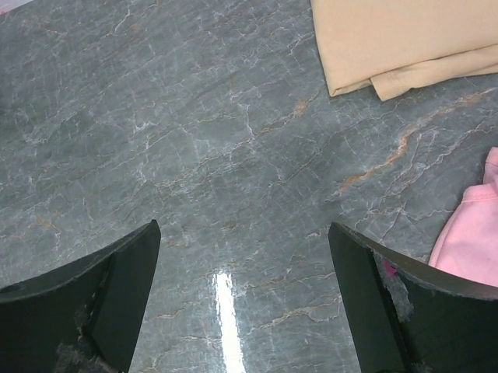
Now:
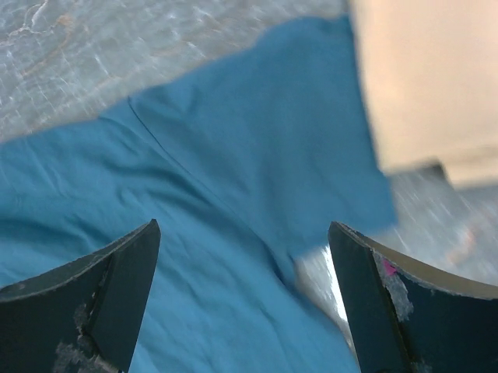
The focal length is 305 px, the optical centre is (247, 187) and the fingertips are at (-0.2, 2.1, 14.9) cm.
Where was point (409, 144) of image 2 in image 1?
[349, 70]
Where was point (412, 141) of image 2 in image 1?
[349, 67]
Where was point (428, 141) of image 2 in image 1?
[360, 65]
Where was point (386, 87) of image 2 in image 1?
[331, 38]
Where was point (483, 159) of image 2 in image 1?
[398, 73]
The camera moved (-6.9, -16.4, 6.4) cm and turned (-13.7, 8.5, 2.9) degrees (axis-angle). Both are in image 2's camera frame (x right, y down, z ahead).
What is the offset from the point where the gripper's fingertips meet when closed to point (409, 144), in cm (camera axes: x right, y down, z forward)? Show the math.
Same point in image 1: (349, 70)
Lens distortion: small
Corrected for the turn = (349, 70) rotated by (13.7, -8.5, -2.9) degrees = (302, -22)
Disparity in y = -22 - 144 = -166 px
Pixels from centre = -22 - 187 = -209 px
Depth = (focal length · move down - pixels from centre · move ahead) / disparity = (305 · (-16.4) - (-209) · 6.4) / (-166) = (-5002 - (-1337.6)) / (-166) = -3664.4 / (-166) = 22.1 cm
Right of the camera = (x - centre x) · depth / focal length = (409 - 247) · 22.1 / 305 = 11.7 cm
Down from the camera = (y - centre y) · depth / focal length = (144 - 187) · 22.1 / 305 = -3.1 cm
From the fingertips = (right, down, depth) - fingertips = (11.7, -3.1, 22.1) - (-0.2, 2.1, 14.9) = (11.9, -5.2, 7.2) cm
Would the fingertips close on that exact spot? no
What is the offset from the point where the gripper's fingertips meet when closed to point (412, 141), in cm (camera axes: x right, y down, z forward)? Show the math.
Same point in image 1: (349, 67)
Lens distortion: small
Corrected for the turn = (349, 67) rotated by (13.7, -8.5, -2.9) degrees = (302, -26)
Disparity in y = -26 - 141 = -167 px
Pixels from centre = -26 - 187 = -213 px
Depth = (focal length · move down - pixels from centre · move ahead) / disparity = (305 · (-16.4) - (-213) · 6.4) / (-167) = (-5002 - (-1363.2)) / (-167) = -3638.8 / (-167) = 21.8 cm
Right of the camera = (x - centre x) · depth / focal length = (412 - 247) · 21.8 / 305 = 11.8 cm
Down from the camera = (y - centre y) · depth / focal length = (141 - 187) · 21.8 / 305 = -3.3 cm
From the fingertips = (right, down, depth) - fingertips = (11.8, -3.3, 21.8) - (-0.2, 2.1, 14.9) = (12.0, -5.4, 6.9) cm
Would the fingertips close on that exact spot? no
